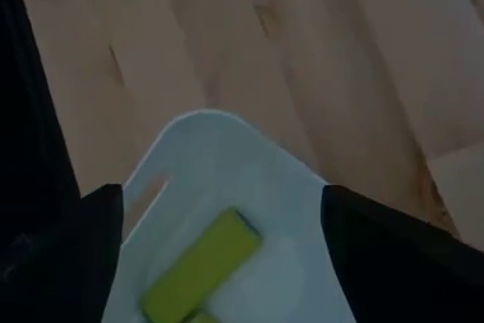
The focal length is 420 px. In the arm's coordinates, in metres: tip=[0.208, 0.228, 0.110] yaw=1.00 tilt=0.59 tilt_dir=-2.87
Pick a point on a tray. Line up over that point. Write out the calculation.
Tray: pixel (196, 146)
Going straight down, the gripper lands at: (293, 174)
Error right in the image ~ -0.036 m
Error up in the image ~ 0.012 m
Image right, in the arm's axes = (cos(yaw), sin(yaw)) = (cos(1.00), sin(1.00)) = (0.540, 0.841)
Image up, in the arm's axes = (-sin(yaw), cos(yaw)) = (-0.841, 0.540)
Move = error right * image right + error up * image up = -0.036 * (0.540, 0.841) + 0.012 * (-0.841, 0.540) = (-0.030, -0.024) m
Goal = tip + move = (0.208, 0.228) + (-0.030, -0.024) = (0.178, 0.204) m
Distance to move = sqrt((-0.030)**2 + (-0.024)**2) = 0.038 m
Lined up before the move (within 0.02 m)? 0.038 >= 0.02, so no
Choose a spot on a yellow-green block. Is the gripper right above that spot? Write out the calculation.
Yellow-green block: pixel (199, 267)
Going straight down, the gripper lands at: (293, 174)
Error right in the image ~ -0.056 m
Error up in the image ~ -0.056 m
Image right, in the arm's axes = (cos(yaw), sin(yaw)) = (cos(1.00), sin(1.00)) = (0.540, 0.841)
Image up, in the arm's axes = (-sin(yaw), cos(yaw)) = (-0.841, 0.540)
Move = error right * image right + error up * image up = -0.056 * (0.540, 0.841) + (-0.056) * (-0.841, 0.540) = (0.017, -0.077) m
Goal = tip + move = (0.208, 0.228) + (0.017, -0.077) = (0.225, 0.151) m
Distance to move = sqrt(0.017**2 + (-0.077)**2) = 0.079 m
Lined up (within 0.02 m)? 0.079 >= 0.02, so no
